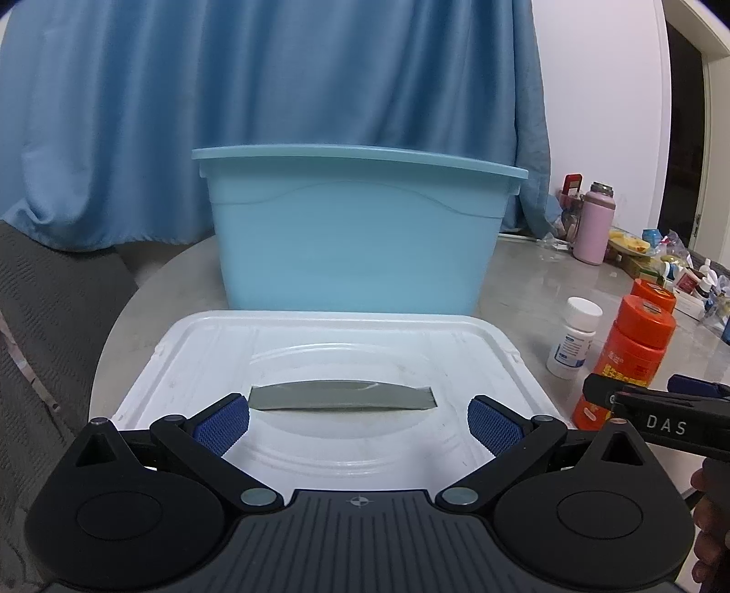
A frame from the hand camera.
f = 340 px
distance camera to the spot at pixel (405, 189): 27.5 cm.
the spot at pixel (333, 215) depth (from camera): 28.6 cm.
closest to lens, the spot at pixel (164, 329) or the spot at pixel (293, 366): The spot at pixel (293, 366).
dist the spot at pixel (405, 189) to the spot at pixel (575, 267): 55.4 cm.
